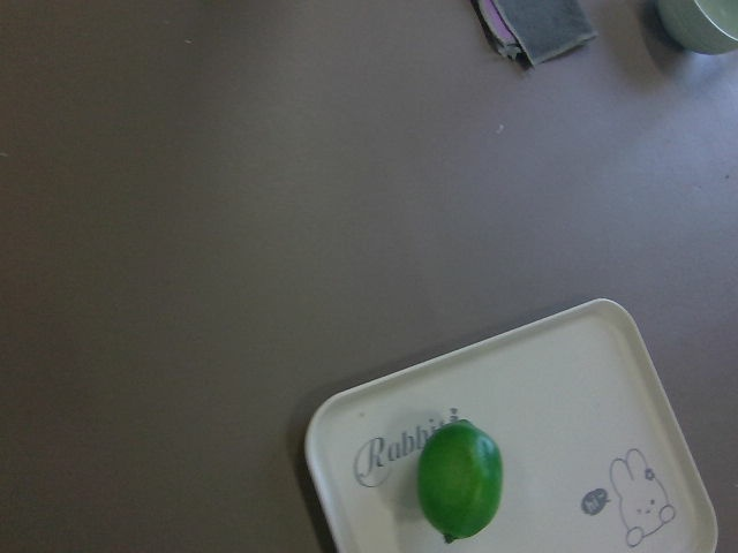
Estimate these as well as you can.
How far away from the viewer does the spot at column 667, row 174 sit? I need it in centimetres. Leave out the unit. 53.0
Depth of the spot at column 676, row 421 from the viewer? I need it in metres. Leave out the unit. 0.435
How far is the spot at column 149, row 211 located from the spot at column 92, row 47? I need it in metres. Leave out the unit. 0.112
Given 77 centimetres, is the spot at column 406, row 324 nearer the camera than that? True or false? true
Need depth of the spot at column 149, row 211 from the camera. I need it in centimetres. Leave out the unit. 31.9
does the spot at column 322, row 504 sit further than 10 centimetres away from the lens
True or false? true
